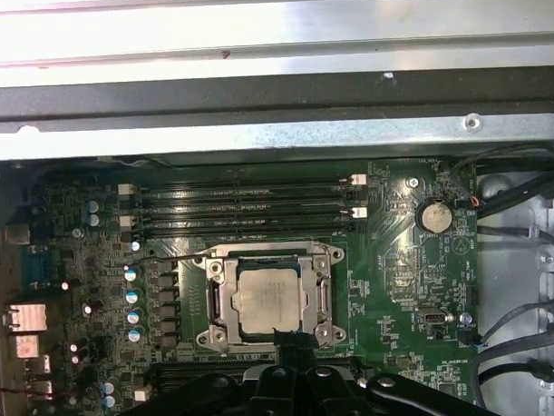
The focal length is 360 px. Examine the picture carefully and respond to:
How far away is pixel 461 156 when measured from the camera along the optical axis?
242mm

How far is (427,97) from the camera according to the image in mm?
92

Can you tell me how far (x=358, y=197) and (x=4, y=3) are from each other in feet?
0.934

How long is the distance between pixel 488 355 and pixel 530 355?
0.071 meters

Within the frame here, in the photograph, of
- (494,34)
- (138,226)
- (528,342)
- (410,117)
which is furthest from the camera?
(494,34)

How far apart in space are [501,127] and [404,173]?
0.503 feet

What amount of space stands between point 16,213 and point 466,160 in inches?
11.12

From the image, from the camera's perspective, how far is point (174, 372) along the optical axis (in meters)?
0.247

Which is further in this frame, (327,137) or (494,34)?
(494,34)

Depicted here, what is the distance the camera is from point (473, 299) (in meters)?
0.245

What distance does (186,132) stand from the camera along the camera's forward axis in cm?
9.3

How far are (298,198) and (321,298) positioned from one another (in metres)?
0.069

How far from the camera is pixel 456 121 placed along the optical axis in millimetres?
94

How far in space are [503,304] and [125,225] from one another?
0.272 meters

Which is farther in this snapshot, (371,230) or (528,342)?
(371,230)

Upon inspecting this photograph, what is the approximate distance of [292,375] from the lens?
11.3cm

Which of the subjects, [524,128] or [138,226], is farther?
[138,226]

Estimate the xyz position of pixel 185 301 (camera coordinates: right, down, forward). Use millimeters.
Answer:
(-64, 64, 248)

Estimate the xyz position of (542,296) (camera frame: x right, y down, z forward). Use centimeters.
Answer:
(19.5, 6.5, 26.3)

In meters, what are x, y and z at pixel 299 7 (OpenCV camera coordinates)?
(0.017, -0.148, 0.265)

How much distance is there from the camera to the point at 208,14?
0.263m

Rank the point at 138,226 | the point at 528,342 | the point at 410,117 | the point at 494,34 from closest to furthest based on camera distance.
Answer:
the point at 410,117
the point at 528,342
the point at 138,226
the point at 494,34

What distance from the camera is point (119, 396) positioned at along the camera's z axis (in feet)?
0.808
